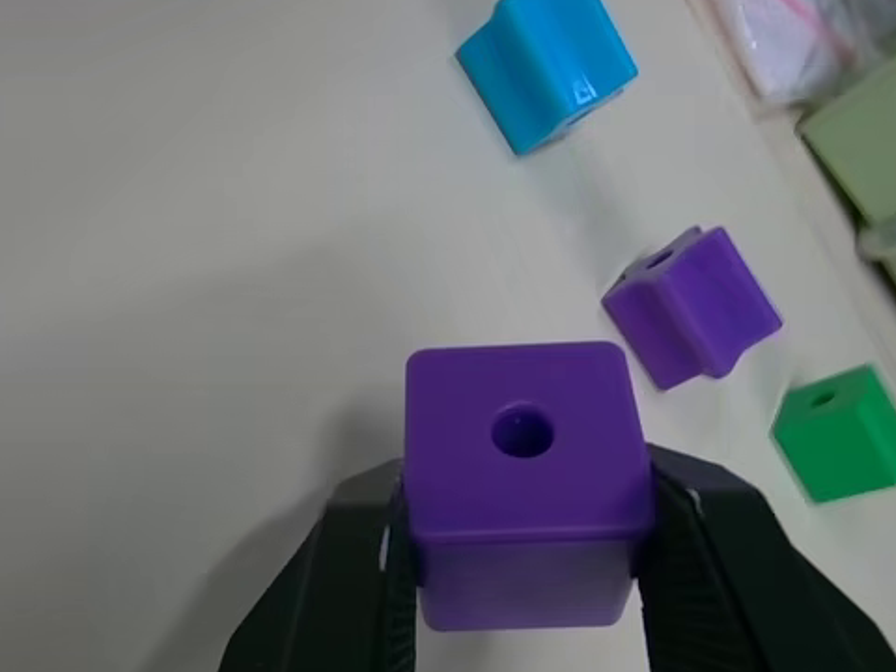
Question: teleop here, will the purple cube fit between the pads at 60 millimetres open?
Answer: Yep

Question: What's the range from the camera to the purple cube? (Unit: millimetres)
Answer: Maybe 86 millimetres.

